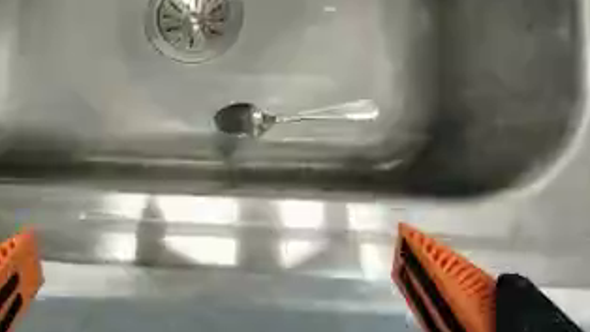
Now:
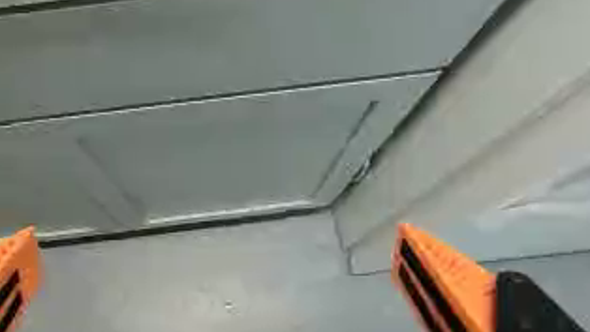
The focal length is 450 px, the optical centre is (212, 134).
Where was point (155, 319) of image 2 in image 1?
hidden
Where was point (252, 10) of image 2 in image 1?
hidden
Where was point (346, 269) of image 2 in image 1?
hidden
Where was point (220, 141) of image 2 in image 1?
hidden
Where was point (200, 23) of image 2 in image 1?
hidden
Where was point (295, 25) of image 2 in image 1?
hidden
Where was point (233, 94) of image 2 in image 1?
hidden
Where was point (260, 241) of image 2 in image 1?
hidden
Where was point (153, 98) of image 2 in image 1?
hidden
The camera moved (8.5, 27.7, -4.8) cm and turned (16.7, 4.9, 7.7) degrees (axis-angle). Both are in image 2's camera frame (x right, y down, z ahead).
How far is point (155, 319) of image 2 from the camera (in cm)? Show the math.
In image 1: hidden, so can't triangulate
Estimated depth ~ 98.4 cm
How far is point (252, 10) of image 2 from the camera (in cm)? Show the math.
In image 1: hidden, so can't triangulate
Estimated depth ~ 33.5 cm
